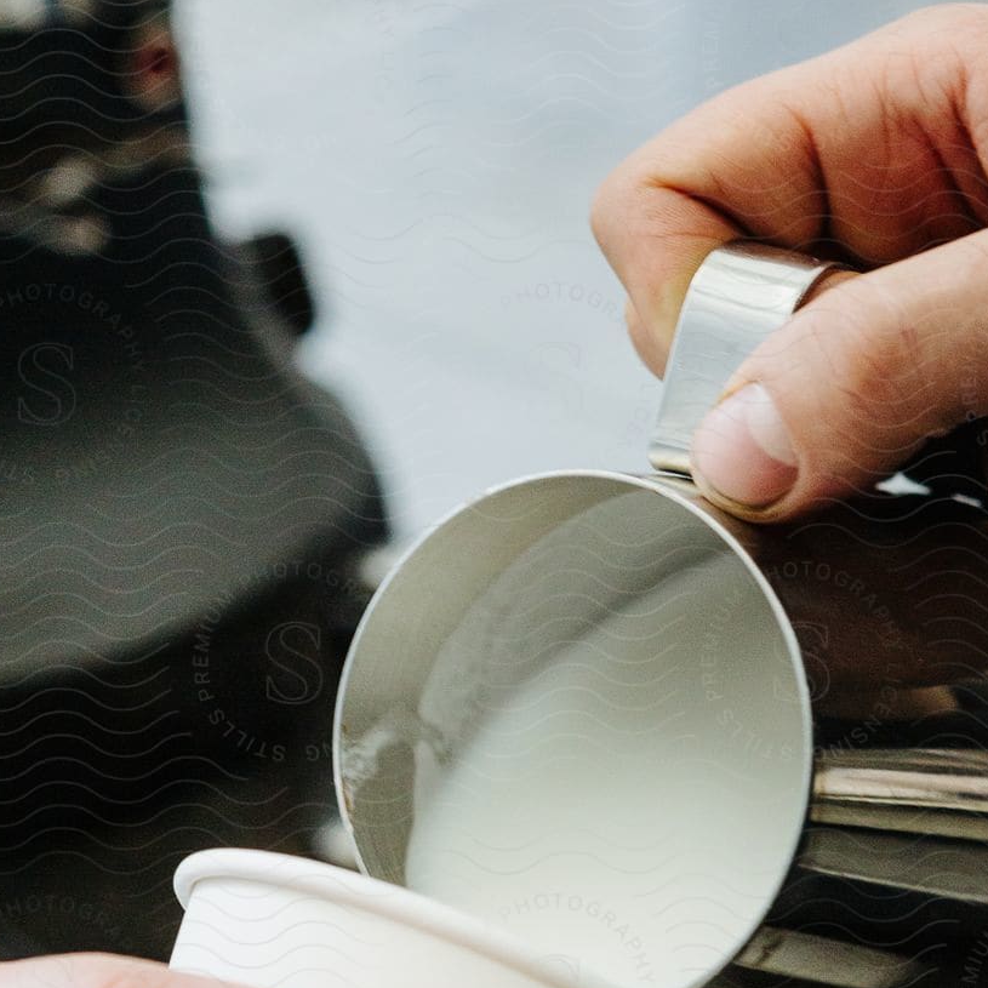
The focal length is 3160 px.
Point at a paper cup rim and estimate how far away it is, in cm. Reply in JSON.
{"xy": [490, 947], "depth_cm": 42.3}
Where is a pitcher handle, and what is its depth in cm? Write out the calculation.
Pixel: (724, 335)
Edge pixels: (651, 466), (778, 249)
Apparent span = √((778 - 651)² + (466 - 249)²) = 251 px
True span ≈ 4.1 cm
Distance from the camera = focal length × true span / apparent span = 3160 × 4.1 / 251 = 51.6 cm
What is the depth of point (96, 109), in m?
0.67
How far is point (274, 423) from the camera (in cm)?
69.2
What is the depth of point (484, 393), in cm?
71.8
